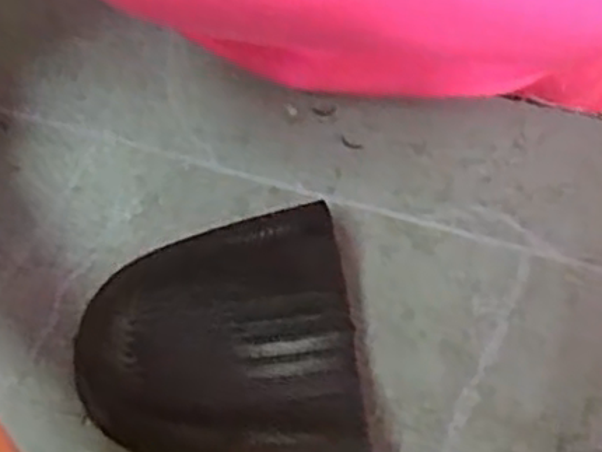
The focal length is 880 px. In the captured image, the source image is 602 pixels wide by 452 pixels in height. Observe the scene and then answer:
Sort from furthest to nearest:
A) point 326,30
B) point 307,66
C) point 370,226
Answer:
point 370,226
point 307,66
point 326,30

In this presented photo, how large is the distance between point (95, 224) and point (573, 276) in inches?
7.87

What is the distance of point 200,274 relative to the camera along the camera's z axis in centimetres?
34.4

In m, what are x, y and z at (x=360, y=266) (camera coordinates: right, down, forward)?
(0.025, 0.016, 0.364)

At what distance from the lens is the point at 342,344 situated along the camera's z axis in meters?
0.339

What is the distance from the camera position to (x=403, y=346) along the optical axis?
1.177 feet

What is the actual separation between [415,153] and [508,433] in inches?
4.66

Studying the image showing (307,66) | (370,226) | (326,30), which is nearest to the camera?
(326,30)

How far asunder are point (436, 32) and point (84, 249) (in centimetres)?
17.7

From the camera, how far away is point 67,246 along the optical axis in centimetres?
37.3

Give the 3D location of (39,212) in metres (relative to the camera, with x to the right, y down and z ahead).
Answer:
(-0.111, -0.006, 0.378)

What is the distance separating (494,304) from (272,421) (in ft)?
0.332

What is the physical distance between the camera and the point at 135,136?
0.377 metres

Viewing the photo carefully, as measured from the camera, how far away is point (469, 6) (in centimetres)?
26.0

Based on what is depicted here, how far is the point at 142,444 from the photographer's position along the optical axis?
333mm

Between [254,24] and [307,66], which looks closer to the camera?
[254,24]

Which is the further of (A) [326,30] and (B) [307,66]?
(B) [307,66]

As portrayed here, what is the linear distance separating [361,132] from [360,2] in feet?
0.361

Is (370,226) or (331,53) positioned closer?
(331,53)

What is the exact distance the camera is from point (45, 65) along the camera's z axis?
386 mm

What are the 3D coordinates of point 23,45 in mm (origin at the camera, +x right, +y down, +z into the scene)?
(-123, -80, 390)

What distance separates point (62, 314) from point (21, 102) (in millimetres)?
94

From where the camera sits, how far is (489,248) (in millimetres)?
362
